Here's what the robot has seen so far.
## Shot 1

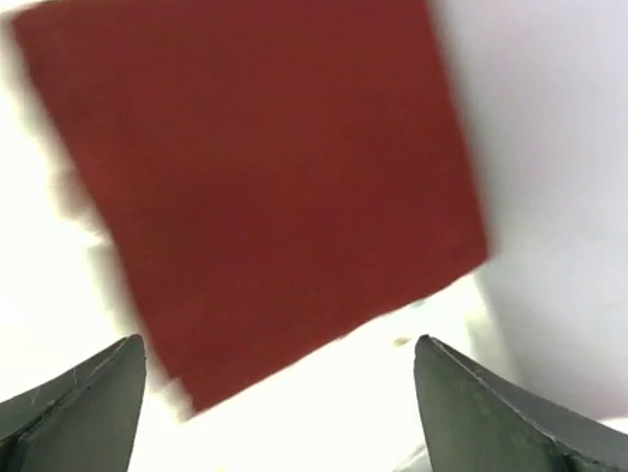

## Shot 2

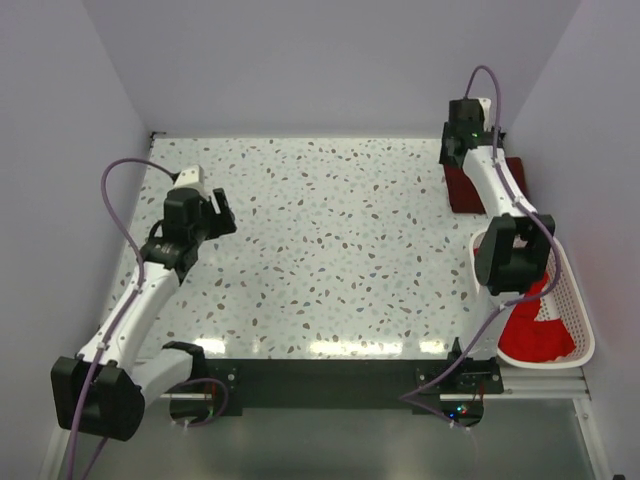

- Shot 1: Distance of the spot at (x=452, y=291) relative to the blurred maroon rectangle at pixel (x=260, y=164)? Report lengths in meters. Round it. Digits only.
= 0.15
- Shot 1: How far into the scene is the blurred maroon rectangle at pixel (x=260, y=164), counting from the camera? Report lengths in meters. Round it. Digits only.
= 0.31
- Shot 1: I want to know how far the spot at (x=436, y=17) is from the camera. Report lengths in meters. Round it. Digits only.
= 0.36
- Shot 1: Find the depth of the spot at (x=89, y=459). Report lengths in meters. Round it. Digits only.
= 0.10
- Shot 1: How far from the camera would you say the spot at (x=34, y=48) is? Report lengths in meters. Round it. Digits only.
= 0.28
